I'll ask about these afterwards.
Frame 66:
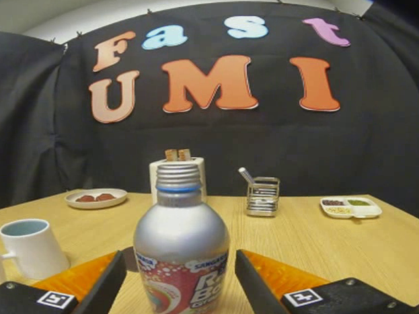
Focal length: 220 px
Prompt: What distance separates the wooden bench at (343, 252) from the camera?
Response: 30.6 centimetres

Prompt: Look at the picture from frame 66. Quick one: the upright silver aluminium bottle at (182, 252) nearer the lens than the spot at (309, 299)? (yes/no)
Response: no

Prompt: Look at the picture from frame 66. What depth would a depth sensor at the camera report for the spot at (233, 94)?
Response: 82.3 centimetres

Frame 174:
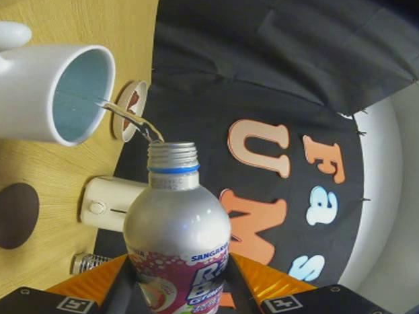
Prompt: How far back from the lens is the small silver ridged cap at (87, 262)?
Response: 44.3 centimetres

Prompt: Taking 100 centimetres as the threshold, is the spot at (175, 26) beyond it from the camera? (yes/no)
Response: no

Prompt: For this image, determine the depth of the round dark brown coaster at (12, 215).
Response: 17.8 centimetres

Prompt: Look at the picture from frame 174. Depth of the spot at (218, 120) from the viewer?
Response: 89.2 centimetres

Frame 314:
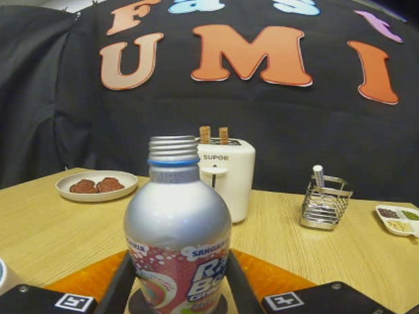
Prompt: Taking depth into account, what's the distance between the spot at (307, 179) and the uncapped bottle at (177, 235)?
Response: 65.0 centimetres

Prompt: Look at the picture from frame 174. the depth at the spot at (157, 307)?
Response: 11.4 centimetres

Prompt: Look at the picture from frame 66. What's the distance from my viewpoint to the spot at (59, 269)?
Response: 22.3 centimetres

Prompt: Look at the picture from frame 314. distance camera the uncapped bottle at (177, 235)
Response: 9.7 centimetres

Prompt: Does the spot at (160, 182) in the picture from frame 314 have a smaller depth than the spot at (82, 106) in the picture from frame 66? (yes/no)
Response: yes

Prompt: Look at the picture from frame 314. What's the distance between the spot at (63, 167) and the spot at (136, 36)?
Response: 68.3 centimetres

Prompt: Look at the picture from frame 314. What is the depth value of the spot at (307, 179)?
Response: 65.5 centimetres

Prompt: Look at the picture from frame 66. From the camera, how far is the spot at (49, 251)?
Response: 21.4 centimetres

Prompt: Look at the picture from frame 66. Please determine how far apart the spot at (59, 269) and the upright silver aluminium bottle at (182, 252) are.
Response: 24.9 centimetres

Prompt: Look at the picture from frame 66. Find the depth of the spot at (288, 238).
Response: 39.4 centimetres

